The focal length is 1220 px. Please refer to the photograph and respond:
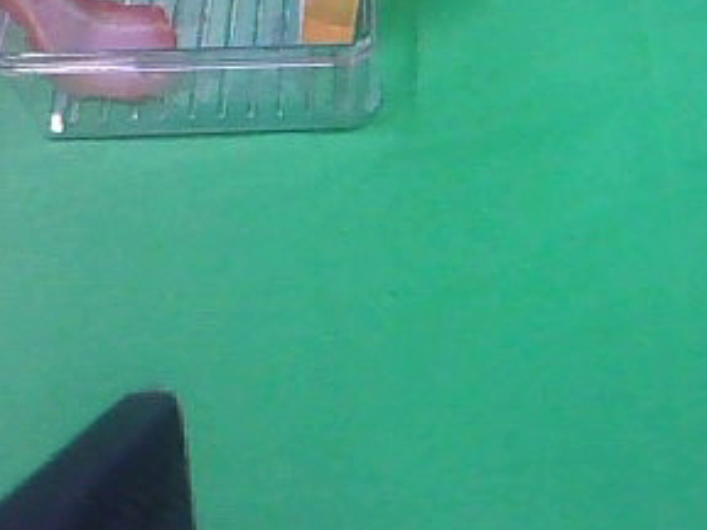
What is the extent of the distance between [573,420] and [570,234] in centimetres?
7.2

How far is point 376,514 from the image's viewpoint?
0.382 metres

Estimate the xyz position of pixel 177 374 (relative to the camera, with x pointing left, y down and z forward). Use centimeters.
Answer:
(5.6, 3.5, 41.3)

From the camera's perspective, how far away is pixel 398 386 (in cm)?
40.5

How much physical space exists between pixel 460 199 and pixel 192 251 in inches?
3.79

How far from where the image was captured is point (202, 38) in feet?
1.629

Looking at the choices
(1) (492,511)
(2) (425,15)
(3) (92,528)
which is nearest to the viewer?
(3) (92,528)

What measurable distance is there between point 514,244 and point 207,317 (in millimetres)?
108

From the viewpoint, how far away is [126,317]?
1.399 feet

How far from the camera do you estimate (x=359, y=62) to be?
454mm

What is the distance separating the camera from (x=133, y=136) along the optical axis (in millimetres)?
470

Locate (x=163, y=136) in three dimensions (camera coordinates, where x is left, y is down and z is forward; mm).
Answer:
(71, -49, 470)

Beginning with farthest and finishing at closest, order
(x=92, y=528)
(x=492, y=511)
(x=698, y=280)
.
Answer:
(x=698, y=280), (x=492, y=511), (x=92, y=528)

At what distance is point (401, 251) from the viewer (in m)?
0.434

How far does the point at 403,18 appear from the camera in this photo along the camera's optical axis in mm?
497

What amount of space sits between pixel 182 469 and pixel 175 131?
1.179 ft

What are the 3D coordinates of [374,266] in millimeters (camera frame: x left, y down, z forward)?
(-7, 0, 431)

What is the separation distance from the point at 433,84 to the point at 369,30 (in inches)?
1.70

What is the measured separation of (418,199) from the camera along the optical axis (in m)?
0.446

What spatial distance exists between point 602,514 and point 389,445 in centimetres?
6.9

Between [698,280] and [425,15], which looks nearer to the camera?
[698,280]

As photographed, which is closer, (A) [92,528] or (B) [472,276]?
(A) [92,528]
